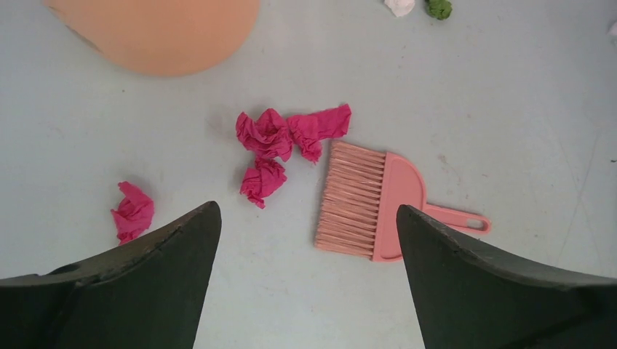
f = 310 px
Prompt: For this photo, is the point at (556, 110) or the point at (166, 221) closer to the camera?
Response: the point at (166, 221)

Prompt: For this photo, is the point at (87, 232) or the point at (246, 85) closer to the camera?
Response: the point at (87, 232)

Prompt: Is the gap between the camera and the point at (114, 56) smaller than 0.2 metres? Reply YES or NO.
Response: NO

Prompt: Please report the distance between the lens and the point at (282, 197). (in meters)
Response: around 0.333 metres

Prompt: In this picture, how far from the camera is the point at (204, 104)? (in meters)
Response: around 0.345 metres

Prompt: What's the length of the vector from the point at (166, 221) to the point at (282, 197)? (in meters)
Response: around 0.118 metres

